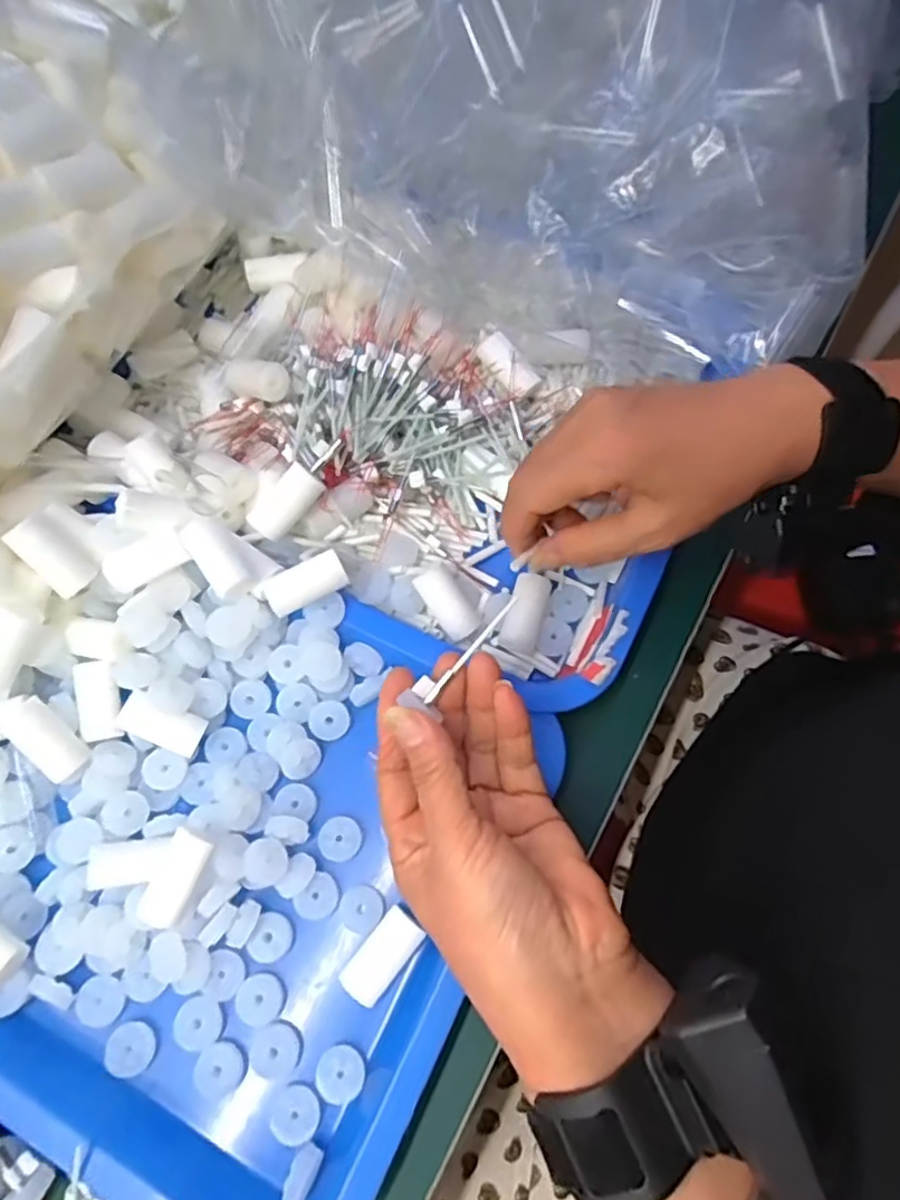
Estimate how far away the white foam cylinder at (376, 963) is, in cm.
31.5
